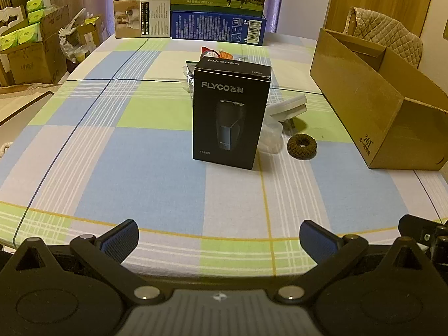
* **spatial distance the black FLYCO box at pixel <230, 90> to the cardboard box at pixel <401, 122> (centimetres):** 24.7
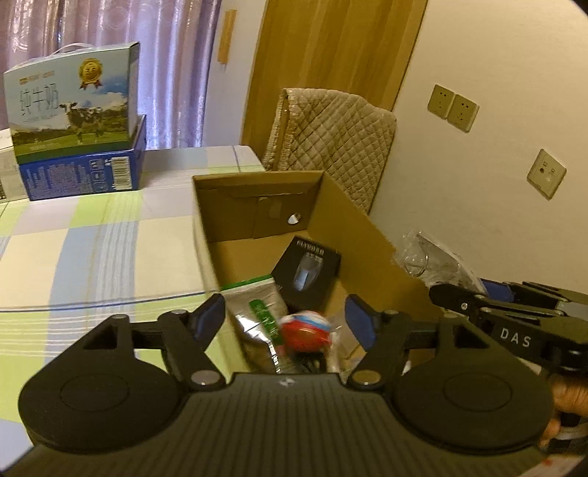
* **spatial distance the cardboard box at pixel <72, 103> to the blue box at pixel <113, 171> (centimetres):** 16.8
